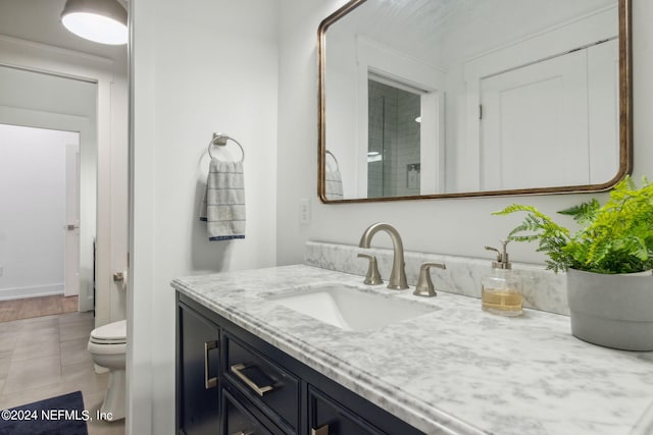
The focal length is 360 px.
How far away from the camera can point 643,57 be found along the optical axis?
0.75 m

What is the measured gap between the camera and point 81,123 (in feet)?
11.6

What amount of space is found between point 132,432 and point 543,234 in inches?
62.3

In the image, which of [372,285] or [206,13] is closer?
[372,285]

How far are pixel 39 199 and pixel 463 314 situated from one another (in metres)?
5.08

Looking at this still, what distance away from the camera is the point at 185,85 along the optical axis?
5.00 ft

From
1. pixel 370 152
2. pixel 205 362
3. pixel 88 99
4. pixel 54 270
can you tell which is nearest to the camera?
pixel 205 362

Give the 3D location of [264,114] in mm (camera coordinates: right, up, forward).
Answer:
(-304, 508, 1776)

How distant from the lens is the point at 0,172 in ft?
13.3

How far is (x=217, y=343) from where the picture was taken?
3.24 feet

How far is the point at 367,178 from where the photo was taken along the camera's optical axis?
1.37m

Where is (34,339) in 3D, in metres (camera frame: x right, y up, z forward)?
(-2.36, -0.99, 2.92)

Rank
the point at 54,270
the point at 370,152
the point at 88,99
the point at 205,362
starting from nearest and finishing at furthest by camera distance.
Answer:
the point at 205,362
the point at 370,152
the point at 88,99
the point at 54,270

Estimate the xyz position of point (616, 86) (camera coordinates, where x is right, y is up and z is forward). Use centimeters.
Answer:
(62, 28, 77)

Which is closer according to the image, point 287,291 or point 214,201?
point 287,291

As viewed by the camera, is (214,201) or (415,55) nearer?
(415,55)

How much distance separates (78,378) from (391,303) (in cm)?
231

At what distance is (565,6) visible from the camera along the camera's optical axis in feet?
2.79

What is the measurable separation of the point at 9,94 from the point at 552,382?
4.47m

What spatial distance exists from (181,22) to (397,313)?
1444mm

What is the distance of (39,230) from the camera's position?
427 centimetres

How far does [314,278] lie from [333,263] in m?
0.17

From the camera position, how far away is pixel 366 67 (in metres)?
1.39
